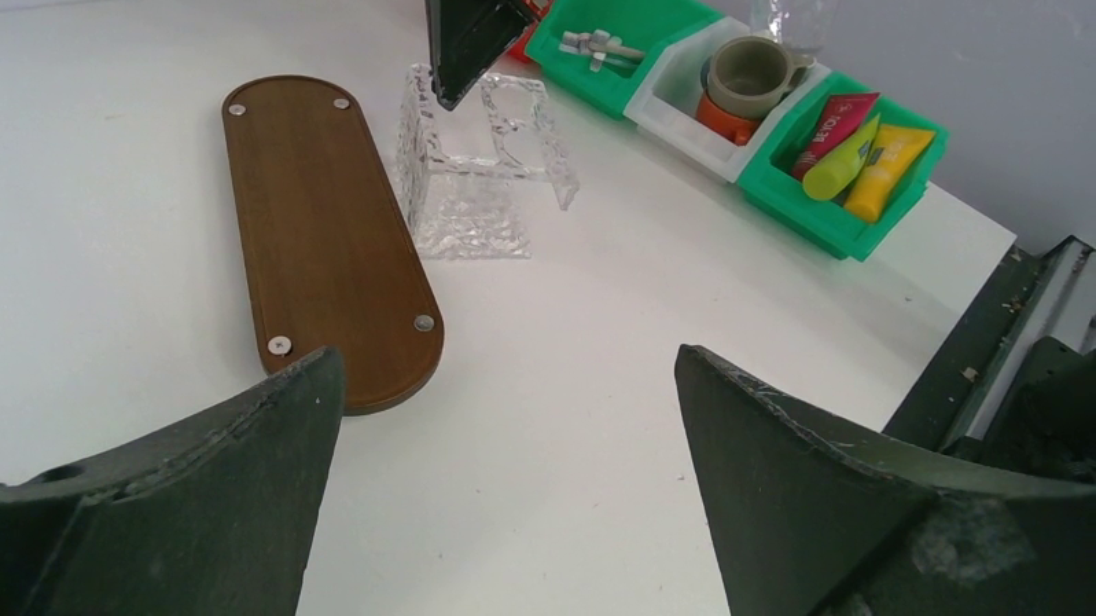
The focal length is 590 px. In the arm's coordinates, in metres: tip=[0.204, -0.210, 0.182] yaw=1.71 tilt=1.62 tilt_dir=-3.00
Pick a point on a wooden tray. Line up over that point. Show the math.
Wooden tray: pixel (341, 293)
Spot straight below the gripper: (435, 577)
Gap right in the picture ≈ -0.070 m
Gap up in the picture ≈ 0.142 m
Picture right, in the arm's axes = (cos(yaw), sin(yaw)) = (cos(1.71), sin(1.71)) = (-0.139, 0.990)
Picture up, in the arm's axes = (-sin(yaw), cos(yaw)) = (-0.990, -0.139)
Move = gap right × picture right + gap up × picture up = -0.070 × (-0.139, 0.990) + 0.142 × (-0.990, -0.139) = (-0.131, -0.089) m
Goal = tip + move = (0.204, -0.210) + (-0.131, -0.089) = (0.073, -0.299) m
Distance to move = √((-0.131)² + (-0.089)²) = 0.158 m
Lined up already (within 0.02 m)? 0.158 ≥ 0.02, so no
